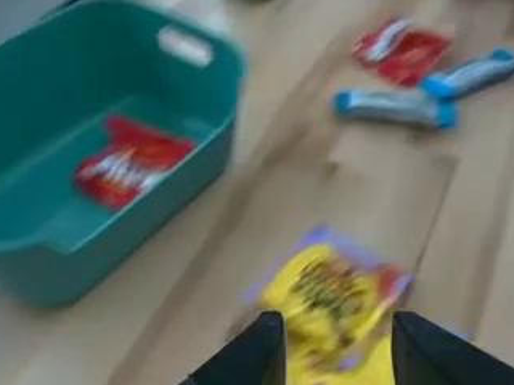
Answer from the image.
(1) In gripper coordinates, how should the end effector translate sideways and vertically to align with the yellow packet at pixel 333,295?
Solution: Right: 0.5 inches, down: 2.8 inches.
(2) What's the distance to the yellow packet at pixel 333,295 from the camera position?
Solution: ~11.4 inches.
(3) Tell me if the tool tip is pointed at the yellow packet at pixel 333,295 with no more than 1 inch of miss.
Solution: No.
